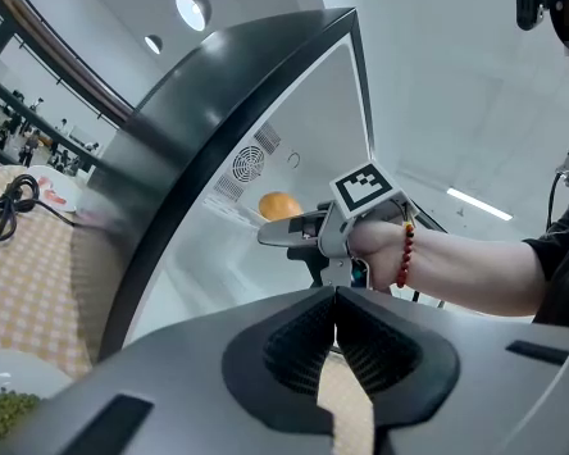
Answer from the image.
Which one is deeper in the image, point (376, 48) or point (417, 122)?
Point (417, 122).

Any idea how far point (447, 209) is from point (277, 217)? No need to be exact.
554 cm.

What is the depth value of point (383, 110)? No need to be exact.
196 cm.

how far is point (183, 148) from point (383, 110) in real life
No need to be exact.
267 cm.

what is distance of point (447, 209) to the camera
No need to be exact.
392 cm.

